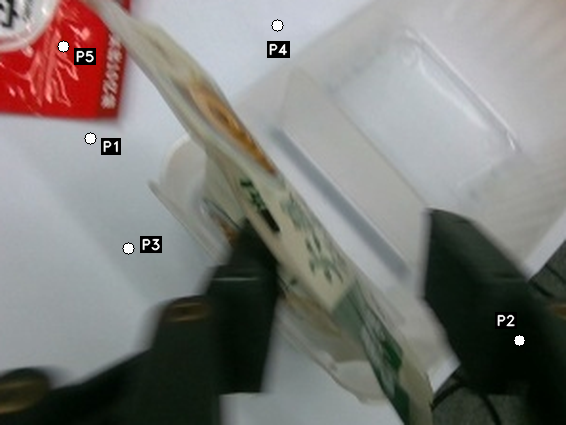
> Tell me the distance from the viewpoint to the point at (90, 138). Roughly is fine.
10 inches, roughly.
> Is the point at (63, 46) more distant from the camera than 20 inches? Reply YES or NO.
NO
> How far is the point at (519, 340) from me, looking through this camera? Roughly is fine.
Its depth is about 3 inches.
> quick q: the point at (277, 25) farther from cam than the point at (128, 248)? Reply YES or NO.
YES
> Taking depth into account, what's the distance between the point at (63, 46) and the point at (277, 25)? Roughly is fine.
That's roughly 5 inches.
